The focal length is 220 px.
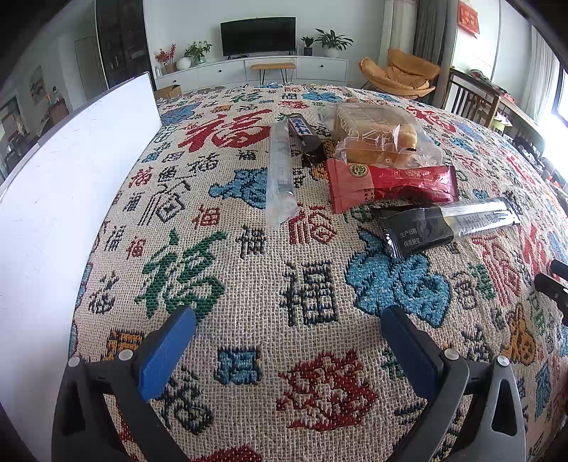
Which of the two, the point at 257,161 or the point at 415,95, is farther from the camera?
the point at 415,95

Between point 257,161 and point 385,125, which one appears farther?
point 257,161

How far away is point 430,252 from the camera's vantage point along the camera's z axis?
132 millimetres

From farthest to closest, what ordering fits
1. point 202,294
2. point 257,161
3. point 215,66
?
point 215,66 > point 257,161 > point 202,294

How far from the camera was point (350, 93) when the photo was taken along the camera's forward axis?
35.0 centimetres

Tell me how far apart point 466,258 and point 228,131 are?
28.1cm

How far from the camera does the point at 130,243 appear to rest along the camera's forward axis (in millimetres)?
138

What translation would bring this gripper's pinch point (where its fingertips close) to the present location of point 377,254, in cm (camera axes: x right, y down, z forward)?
(5.8, -2.8, 0.2)

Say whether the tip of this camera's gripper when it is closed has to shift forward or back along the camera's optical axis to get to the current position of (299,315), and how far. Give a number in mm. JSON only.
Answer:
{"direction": "back", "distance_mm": 20}

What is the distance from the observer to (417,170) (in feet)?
0.489

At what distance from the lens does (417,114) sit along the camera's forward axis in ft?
1.048

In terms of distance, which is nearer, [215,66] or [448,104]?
[448,104]

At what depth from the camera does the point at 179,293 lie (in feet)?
0.382

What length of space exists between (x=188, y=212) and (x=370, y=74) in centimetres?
195.4

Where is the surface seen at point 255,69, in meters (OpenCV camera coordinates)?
(-0.347, -1.900, 1.814)

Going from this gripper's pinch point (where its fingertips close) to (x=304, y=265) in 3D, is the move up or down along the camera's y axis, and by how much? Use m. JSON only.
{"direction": "up", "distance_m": 0.022}

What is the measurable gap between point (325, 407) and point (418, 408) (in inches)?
2.05

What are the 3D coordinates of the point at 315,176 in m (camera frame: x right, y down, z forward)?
(0.024, -0.057, 0.179)

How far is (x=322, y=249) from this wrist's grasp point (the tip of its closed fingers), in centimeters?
3.8

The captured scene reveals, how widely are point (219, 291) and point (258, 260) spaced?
3.0 cm

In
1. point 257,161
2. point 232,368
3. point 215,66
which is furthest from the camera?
point 215,66

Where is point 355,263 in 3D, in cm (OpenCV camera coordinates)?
(4.1, 1.2, 12.9)

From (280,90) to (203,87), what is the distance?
2.481 meters

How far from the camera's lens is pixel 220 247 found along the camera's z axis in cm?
13.5

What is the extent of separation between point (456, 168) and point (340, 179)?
0.636 ft

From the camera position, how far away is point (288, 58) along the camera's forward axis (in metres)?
1.789

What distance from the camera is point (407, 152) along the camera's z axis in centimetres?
15.9
